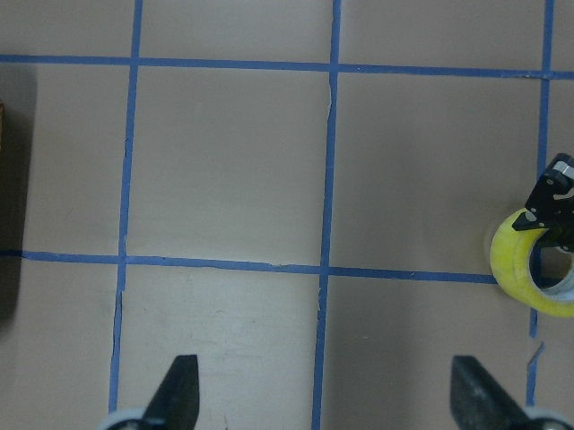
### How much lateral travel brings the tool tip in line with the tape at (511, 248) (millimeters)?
right 210

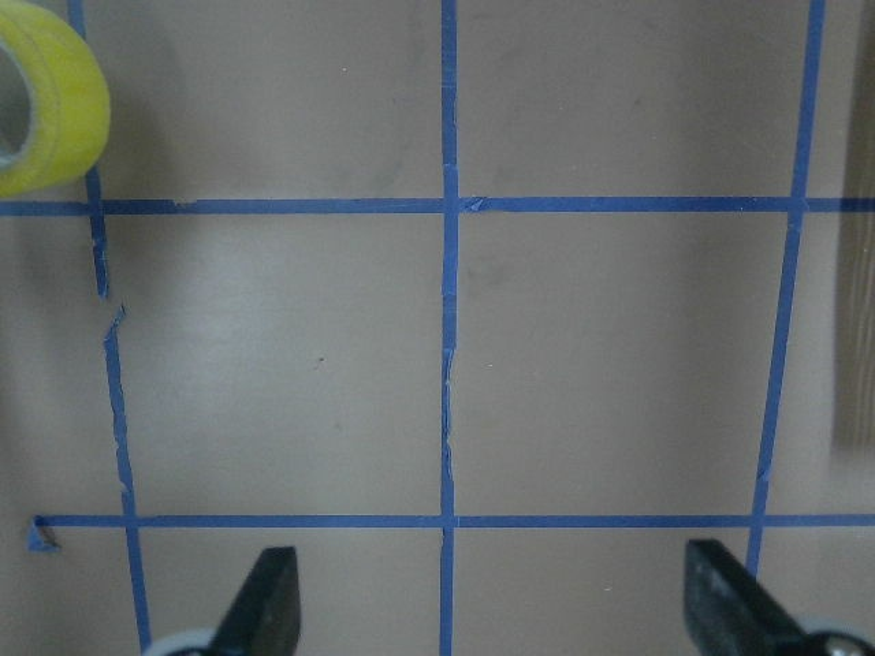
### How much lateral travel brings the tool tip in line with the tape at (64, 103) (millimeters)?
left 223

